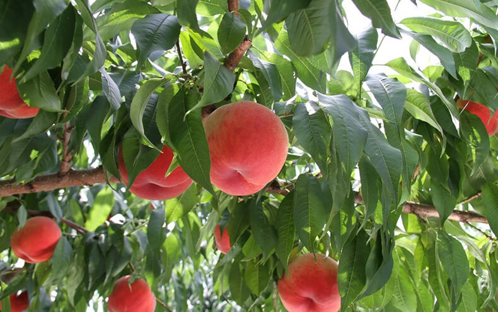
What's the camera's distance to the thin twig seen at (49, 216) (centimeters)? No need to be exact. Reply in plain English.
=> The camera sees the thin twig seen at (49, 216) at a depth of 116 centimeters.
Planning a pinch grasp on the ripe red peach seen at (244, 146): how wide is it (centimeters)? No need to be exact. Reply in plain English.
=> A grasp on the ripe red peach seen at (244, 146) requires a jaw opening of about 8 centimeters.
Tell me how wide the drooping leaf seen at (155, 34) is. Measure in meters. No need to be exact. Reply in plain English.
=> The width of the drooping leaf seen at (155, 34) is 0.04 meters.
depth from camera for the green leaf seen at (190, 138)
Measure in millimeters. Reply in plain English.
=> From the lens, the green leaf seen at (190, 138) is about 600 millimeters away.
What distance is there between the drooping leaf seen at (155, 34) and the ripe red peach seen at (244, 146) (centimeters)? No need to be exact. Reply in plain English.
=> The distance from the drooping leaf seen at (155, 34) to the ripe red peach seen at (244, 146) is 12 centimeters.
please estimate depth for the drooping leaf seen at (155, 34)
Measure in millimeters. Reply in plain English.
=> From the lens, the drooping leaf seen at (155, 34) is about 602 millimeters away.
